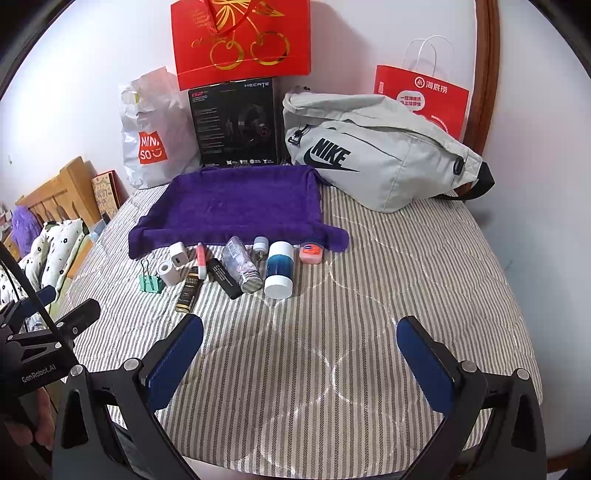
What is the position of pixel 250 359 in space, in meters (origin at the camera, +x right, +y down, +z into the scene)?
(-0.058, 0.125, 0.237)

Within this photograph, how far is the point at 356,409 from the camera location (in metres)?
0.19

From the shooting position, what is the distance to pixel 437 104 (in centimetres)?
37.9

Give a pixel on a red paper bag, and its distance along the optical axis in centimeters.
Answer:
(421, 98), 37.5 centimeters

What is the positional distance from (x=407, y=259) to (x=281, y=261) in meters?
0.20

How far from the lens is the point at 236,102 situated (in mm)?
426

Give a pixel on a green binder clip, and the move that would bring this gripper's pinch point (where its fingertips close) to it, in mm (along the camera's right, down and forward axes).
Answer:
(151, 283), offset (-232, 13, 166)

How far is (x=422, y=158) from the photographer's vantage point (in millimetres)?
309

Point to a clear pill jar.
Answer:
(241, 267)

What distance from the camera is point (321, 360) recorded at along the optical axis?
237 millimetres

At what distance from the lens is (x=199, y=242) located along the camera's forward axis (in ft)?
1.17

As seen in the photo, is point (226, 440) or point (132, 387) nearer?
point (132, 387)

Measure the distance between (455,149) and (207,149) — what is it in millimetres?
566

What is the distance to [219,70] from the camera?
36.0 centimetres

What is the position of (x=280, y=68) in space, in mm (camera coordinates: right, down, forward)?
(-41, -381, 362)

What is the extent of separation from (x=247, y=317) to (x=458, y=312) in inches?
11.67

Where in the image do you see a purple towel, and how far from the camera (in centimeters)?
(236, 203), 43.7 centimeters

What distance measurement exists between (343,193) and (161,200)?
1.292 ft

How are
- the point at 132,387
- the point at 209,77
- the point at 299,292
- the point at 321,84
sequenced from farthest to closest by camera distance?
the point at 321,84 → the point at 209,77 → the point at 299,292 → the point at 132,387

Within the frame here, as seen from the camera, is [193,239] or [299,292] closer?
[299,292]

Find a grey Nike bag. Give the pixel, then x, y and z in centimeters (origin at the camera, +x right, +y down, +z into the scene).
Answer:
[377, 148], at (13.2, -17.7, 34.7)

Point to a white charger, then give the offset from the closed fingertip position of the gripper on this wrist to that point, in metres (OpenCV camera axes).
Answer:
(177, 255), offset (-0.195, -0.030, 0.193)

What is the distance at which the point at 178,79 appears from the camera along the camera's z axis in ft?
1.21
